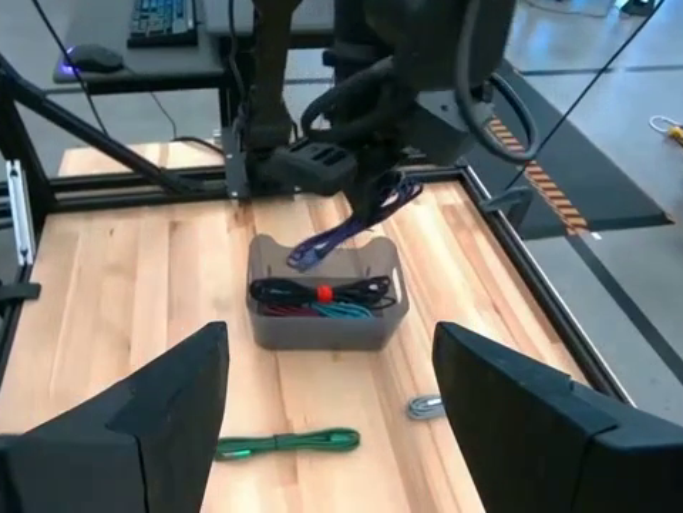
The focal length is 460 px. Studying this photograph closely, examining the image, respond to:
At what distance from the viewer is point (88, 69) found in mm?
892

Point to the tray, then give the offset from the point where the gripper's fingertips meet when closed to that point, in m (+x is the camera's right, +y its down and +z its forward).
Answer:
(323, 331), offset (-0.022, 0.072, 0.461)

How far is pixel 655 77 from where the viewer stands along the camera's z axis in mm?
3393

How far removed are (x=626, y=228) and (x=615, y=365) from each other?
79.9cm

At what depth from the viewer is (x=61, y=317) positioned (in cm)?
58.4

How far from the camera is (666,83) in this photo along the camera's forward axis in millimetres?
3334

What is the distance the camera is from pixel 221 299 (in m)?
0.637

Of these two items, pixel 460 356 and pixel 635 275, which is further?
pixel 635 275

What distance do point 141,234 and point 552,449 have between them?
28.54 inches

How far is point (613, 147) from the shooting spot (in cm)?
270.5

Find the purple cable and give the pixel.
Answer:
(343,227)

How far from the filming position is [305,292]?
593 millimetres

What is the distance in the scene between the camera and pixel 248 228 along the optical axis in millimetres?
739

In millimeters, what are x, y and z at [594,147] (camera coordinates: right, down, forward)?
(1366, -593, 2682)

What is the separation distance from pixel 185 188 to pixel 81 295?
24.1cm

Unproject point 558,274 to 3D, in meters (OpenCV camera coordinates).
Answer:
(0.865, 0.073, 1.963)

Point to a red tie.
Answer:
(325, 292)

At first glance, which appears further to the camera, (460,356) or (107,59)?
(107,59)

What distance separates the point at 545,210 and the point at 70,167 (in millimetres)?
2038

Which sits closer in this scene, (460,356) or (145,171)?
(460,356)
